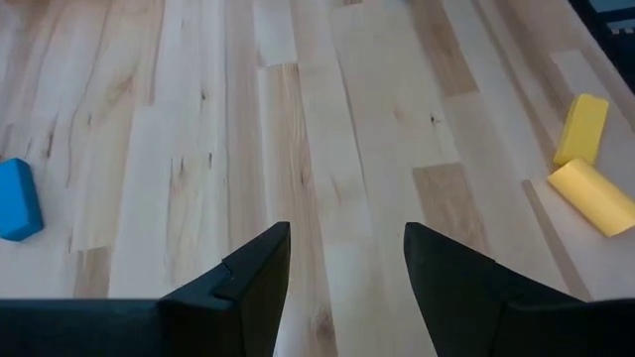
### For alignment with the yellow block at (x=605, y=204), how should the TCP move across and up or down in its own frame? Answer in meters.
You'd move 0.202 meters right and 0.042 meters down.

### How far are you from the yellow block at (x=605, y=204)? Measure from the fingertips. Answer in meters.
Around 0.239 meters, I'd say.

